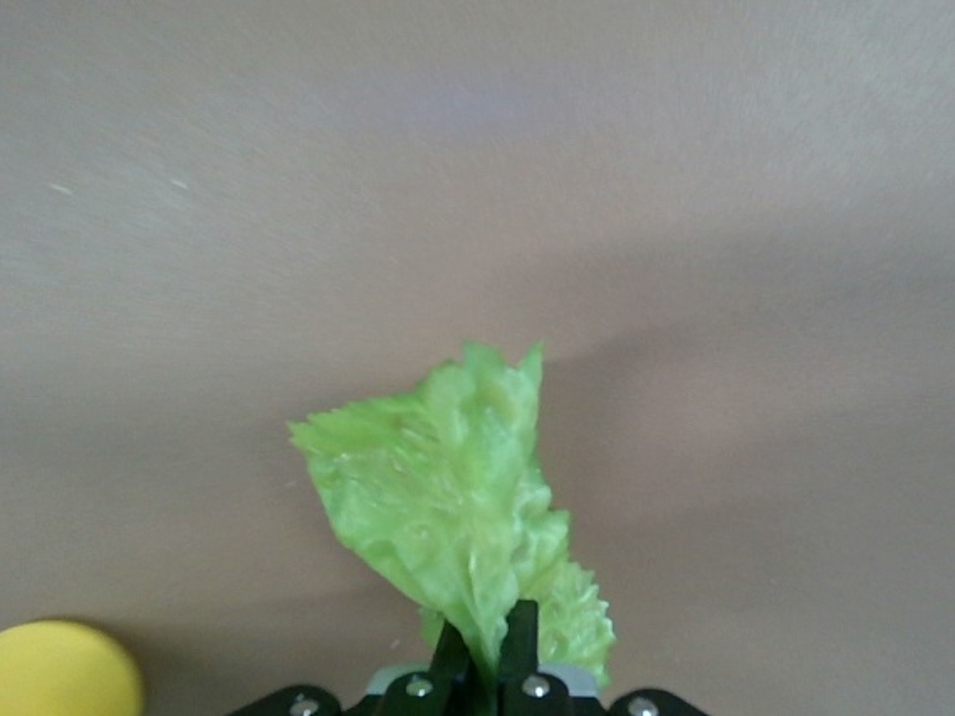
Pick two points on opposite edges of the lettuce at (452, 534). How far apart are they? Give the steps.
Real span ≈ 6.7 cm
Opposite edges: (415, 390), (492, 690)
Span in the image = √((492 - 415)² + (690 - 390)²) = 310 px
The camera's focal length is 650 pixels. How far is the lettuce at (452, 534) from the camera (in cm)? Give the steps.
Distance = focal length × real span / span in the image = 650 × 6.7 / 310 = 14.0 cm
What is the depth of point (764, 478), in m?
0.187
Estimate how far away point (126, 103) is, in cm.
15.5
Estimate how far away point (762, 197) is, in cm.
16.8
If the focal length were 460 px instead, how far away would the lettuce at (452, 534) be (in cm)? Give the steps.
Distance = focal length × real span / span in the image = 460 × 6.7 / 310 = 9.9 cm
